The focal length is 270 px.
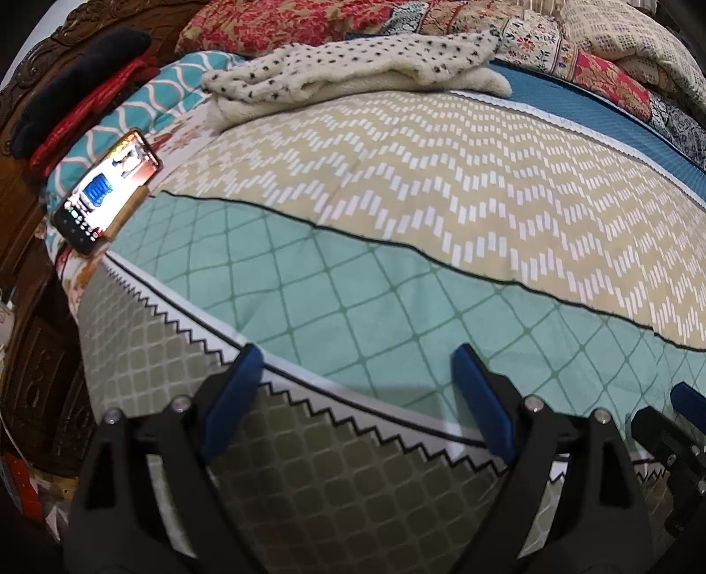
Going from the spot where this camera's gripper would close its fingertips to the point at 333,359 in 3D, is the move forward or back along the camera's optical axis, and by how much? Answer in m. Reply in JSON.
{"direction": "back", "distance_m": 0.024}

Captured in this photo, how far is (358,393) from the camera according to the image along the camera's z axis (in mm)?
97

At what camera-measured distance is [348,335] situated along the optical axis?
0.368ft

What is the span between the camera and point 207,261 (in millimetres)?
138

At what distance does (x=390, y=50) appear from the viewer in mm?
254

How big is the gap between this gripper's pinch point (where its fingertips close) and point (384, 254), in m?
0.049

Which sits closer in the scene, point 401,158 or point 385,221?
point 385,221

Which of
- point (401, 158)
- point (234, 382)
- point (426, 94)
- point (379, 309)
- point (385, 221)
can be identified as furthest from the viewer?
point (426, 94)

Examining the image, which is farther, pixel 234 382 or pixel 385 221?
pixel 385 221

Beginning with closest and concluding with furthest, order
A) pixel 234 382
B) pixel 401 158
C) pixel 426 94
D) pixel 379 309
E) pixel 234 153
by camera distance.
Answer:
pixel 234 382
pixel 379 309
pixel 401 158
pixel 234 153
pixel 426 94

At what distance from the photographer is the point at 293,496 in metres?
0.071

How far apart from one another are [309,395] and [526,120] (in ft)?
1.113

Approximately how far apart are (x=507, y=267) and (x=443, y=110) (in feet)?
0.660

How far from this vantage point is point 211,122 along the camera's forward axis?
26.2cm

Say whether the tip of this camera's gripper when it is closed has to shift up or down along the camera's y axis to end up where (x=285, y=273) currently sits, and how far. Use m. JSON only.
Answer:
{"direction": "up", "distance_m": 0.038}

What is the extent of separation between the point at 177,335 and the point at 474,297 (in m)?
0.141

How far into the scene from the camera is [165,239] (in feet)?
0.511

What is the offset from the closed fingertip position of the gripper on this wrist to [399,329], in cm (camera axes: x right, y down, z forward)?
(1.8, -1.4, -1.9)

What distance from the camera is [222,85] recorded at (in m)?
0.231

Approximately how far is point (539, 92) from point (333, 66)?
0.343 meters

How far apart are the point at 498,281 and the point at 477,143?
14.0 centimetres

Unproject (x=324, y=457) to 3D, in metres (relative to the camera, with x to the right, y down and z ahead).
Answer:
(-0.011, 0.063, 0.081)

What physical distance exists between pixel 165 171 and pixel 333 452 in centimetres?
33.1

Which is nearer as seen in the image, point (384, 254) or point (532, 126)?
point (384, 254)

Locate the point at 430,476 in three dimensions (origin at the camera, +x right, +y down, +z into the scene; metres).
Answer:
(0.026, 0.069, 0.074)

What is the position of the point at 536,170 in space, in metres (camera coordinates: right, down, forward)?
(0.144, -0.087, 0.170)

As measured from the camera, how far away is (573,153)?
188mm
